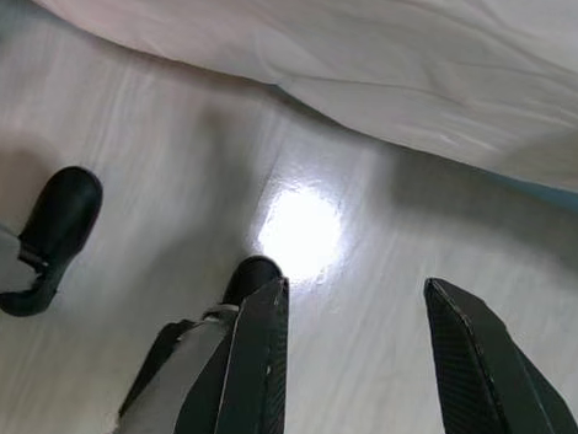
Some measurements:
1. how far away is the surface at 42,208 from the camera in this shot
61.7cm
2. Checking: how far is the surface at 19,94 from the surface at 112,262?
22.9cm
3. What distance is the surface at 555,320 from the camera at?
67.2cm
